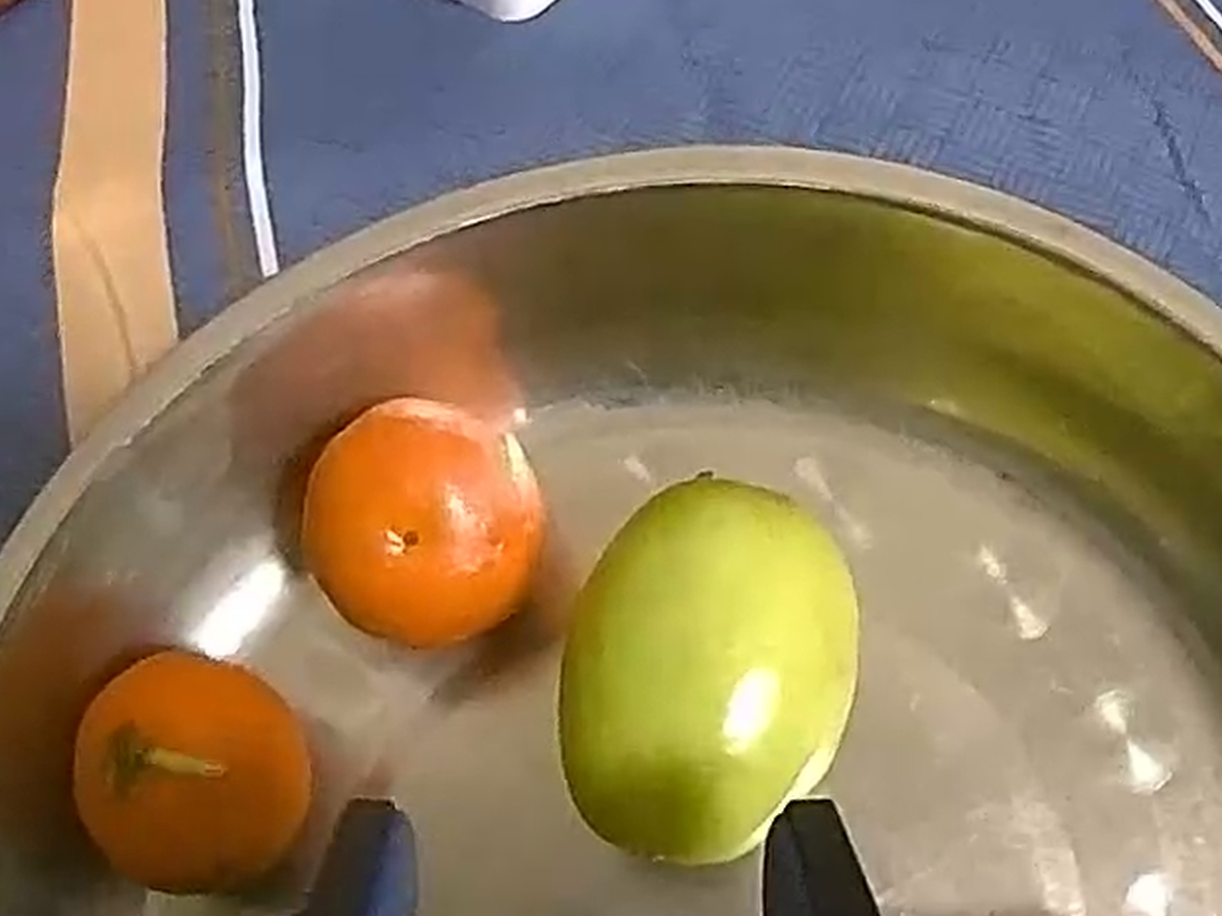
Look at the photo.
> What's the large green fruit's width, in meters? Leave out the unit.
0.038
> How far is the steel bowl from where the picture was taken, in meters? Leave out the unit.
0.171
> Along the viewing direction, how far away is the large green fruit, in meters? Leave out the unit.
0.147
